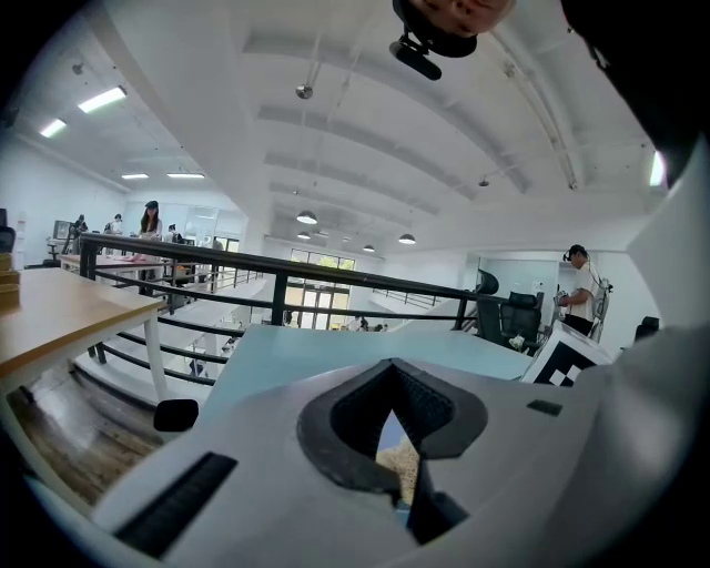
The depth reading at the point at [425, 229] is 20 ft.
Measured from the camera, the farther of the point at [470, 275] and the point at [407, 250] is the point at [407, 250].
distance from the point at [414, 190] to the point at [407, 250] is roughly 9 ft
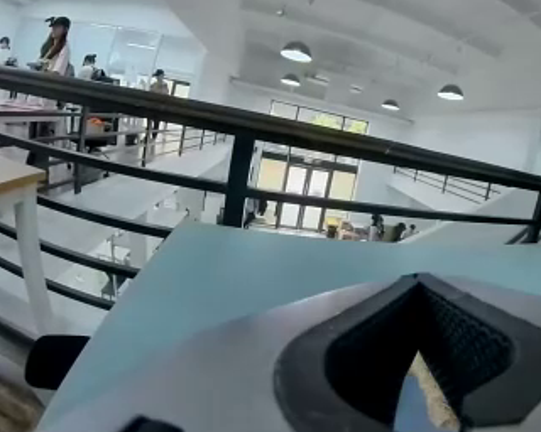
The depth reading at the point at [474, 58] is 12 ft.
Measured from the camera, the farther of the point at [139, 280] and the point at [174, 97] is the point at [174, 97].
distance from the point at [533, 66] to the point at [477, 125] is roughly 6 ft
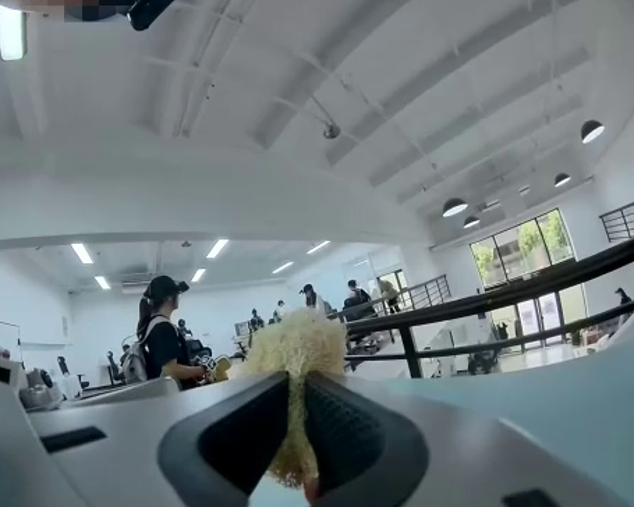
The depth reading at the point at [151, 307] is 3 ft.
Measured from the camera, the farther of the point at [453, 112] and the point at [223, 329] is the point at [223, 329].
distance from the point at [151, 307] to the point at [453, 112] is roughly 17 ft
